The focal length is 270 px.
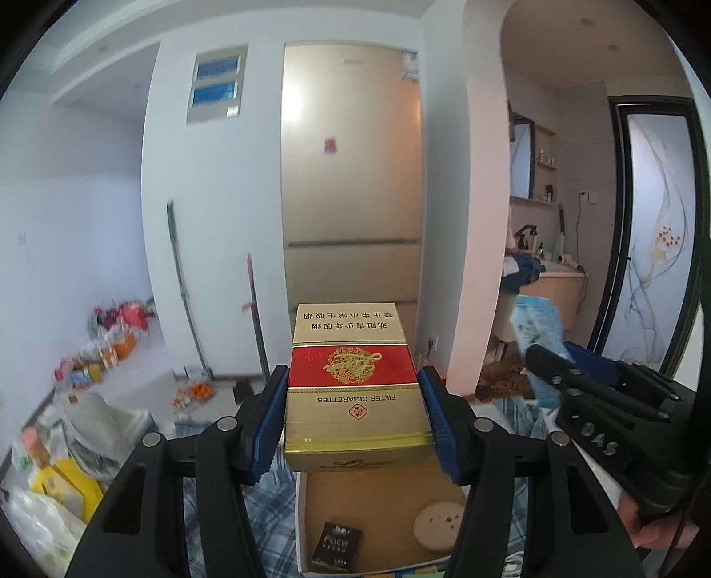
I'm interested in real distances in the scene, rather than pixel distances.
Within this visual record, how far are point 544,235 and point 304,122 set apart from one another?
1814 mm

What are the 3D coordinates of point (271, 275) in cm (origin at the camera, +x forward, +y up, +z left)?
(148.0, 13.5, 46.9)

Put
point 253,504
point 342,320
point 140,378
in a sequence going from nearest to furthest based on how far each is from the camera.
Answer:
point 342,320, point 253,504, point 140,378

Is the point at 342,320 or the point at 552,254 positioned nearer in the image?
the point at 342,320

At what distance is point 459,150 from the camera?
3.514 ft

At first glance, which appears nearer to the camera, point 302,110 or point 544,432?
point 544,432

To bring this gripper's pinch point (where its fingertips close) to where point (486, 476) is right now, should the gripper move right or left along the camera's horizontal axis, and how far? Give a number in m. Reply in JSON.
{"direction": "right", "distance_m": 0.035}

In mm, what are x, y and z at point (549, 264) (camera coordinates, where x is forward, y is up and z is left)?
(1466, 233, -1282)

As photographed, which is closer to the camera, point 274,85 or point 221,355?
point 274,85

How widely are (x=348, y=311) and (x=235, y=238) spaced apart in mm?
1428

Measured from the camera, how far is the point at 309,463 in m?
0.092

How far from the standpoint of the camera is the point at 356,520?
10.98 inches

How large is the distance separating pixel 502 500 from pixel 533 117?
2245mm

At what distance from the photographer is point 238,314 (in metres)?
1.522

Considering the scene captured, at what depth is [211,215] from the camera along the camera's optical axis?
1.301 m

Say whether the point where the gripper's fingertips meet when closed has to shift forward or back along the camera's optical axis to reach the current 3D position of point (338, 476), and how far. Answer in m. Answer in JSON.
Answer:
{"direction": "forward", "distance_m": 0.219}

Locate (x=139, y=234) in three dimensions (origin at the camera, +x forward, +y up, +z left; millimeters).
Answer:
(2471, 786, 2606)

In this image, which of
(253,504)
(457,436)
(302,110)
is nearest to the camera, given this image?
(457,436)

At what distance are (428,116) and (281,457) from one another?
5.557 feet

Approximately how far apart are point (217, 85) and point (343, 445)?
174.3 cm

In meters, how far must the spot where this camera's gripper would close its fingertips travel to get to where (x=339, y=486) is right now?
0.313

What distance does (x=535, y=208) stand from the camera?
5.140ft

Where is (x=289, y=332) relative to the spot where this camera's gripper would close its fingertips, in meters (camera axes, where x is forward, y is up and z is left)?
(1.480, -0.160, 0.397)

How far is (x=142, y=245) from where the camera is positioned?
2535mm

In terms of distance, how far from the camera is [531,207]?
5.121 feet

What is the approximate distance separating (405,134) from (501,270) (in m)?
0.791

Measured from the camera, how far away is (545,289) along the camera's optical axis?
1.280 m
